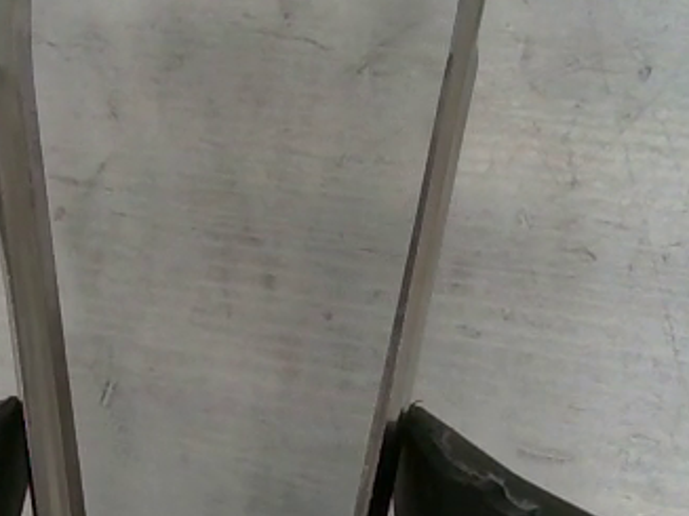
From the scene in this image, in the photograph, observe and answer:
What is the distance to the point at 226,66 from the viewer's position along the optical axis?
189 mm

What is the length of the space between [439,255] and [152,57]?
80 mm

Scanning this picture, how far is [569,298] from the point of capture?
184 mm

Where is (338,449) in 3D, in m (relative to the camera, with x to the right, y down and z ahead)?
(-0.002, 0.045, 0.190)

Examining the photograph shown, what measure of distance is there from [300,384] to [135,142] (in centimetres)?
6.8

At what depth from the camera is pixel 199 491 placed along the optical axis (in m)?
0.194

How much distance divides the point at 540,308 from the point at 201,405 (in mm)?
80

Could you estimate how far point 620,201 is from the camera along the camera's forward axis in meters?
0.182

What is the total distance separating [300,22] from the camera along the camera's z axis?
7.37 inches

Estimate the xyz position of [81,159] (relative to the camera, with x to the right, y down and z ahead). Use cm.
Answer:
(-6.3, -2.4, 19.4)

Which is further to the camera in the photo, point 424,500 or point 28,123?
point 28,123

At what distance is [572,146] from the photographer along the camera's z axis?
0.182 meters

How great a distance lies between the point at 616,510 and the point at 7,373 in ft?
0.484

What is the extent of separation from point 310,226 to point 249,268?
0.017 meters

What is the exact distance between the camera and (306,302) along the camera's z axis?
190 mm

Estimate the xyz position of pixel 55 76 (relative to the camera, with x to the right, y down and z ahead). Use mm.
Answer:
(-69, -43, 194)

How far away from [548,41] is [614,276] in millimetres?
51

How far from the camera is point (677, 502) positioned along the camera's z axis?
18.3 cm

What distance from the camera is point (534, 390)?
7.29 inches
